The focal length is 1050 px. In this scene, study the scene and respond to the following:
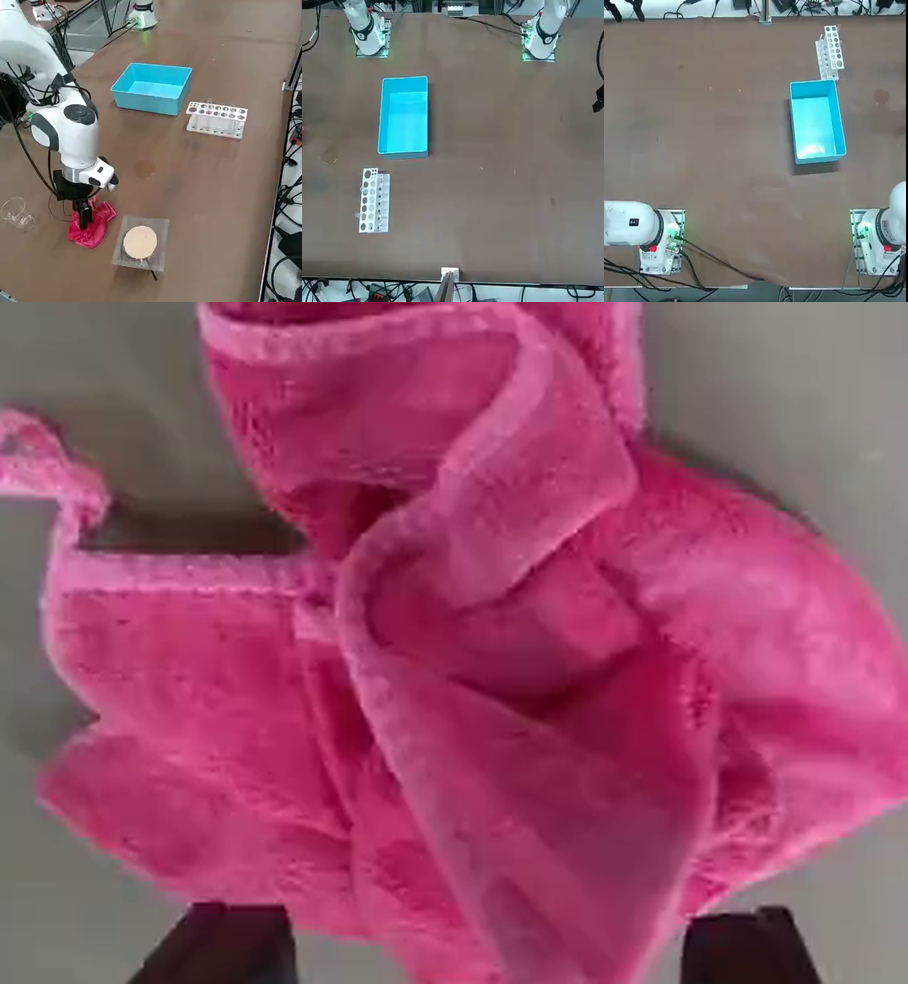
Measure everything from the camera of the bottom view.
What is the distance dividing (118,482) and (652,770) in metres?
0.102

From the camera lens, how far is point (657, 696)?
0.174 metres

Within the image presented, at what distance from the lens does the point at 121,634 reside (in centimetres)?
18.6

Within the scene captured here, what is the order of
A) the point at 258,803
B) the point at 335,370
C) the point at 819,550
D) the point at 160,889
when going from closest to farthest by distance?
the point at 335,370 → the point at 819,550 → the point at 258,803 → the point at 160,889

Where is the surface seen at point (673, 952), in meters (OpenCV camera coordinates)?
(0.050, 0.070, 0.234)

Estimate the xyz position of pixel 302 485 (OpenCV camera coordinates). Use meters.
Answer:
(-0.023, -0.024, 0.163)

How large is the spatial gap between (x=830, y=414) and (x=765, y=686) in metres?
0.050

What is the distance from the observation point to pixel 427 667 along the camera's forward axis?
166mm

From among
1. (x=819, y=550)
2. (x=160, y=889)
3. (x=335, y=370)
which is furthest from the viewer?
(x=160, y=889)

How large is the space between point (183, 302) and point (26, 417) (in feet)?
0.108

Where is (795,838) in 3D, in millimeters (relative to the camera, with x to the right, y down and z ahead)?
(67, 39, 202)

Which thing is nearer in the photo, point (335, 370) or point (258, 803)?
point (335, 370)

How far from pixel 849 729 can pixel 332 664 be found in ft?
0.316

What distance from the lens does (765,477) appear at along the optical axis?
0.178 metres

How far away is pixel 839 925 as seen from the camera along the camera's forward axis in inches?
9.05

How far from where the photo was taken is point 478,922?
160 mm

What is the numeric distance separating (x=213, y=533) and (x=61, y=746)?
5.7 centimetres

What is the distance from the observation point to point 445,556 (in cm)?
16.0

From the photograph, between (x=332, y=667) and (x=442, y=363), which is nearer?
(x=442, y=363)

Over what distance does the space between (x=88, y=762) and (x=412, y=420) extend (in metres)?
0.096

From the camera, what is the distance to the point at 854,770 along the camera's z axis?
0.639 ft

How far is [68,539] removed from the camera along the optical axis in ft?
0.593

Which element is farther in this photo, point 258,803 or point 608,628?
point 258,803
